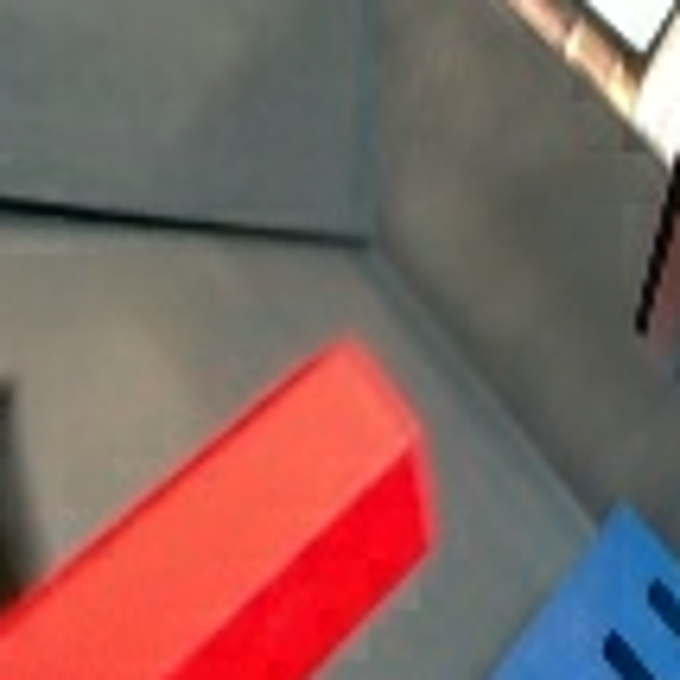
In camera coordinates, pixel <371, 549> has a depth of 0.189 meters.
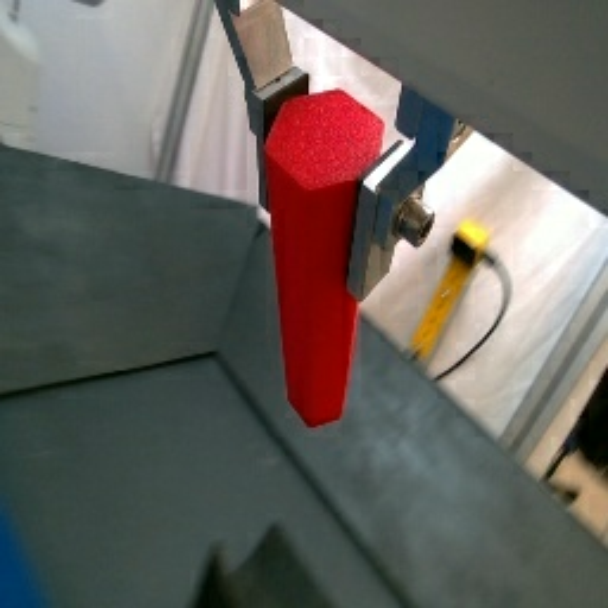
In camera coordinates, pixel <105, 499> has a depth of 0.365 meters.
